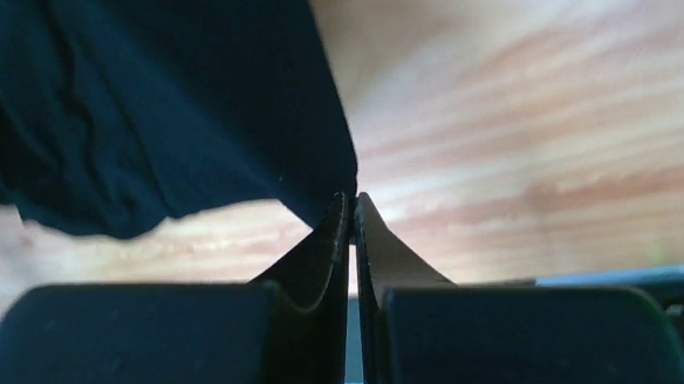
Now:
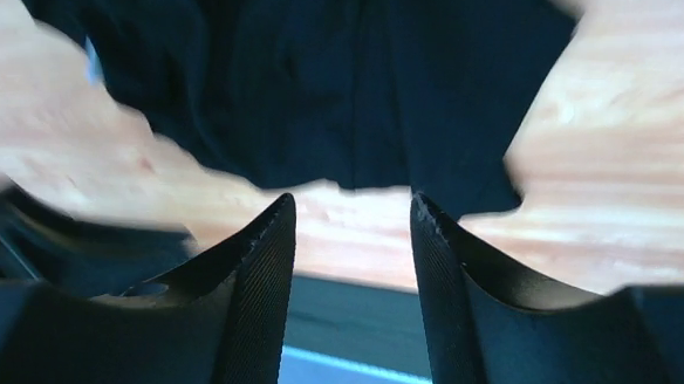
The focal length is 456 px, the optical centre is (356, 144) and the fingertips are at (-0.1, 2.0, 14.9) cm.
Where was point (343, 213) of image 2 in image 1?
[203, 242]
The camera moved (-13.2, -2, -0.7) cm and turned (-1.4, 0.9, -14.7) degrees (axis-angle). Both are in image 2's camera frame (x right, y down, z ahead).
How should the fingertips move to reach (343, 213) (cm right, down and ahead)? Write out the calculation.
In image 1: (203, 242)
Lens distortion: small
Corrected for the turn = (203, 242) rotated by (1.4, -0.9, 14.7) degrees = (177, 188)
Shift in x = 177 − 343 = -166 px
Pixels from centre = 177 − 356 = -179 px
Depth = (focal length × move right − pixels from centre × move ahead) ÷ shift = (456 × (-13.2) − (-179) × (-0.7)) ÷ (-166) = (-6019.2 − 125.3) ÷ (-166) = -6144.5 ÷ (-166) = 37.0 cm
Right of the camera = (x − centre x) × depth ÷ focal length = (343 − 356) × 37.0 ÷ 456 = -1.1 cm
Down from the camera = (y − centre y) × depth ÷ focal length = (213 − 144) × 37.0 ÷ 456 = 5.6 cm
Offset = (right, down, depth) − fingertips = (-1.1, 5.6, 37.0) − (-0.1, 2.0, 14.9) = (-1.0, 3.6, 22.1) cm
Would closing now pinch that exact spot? no
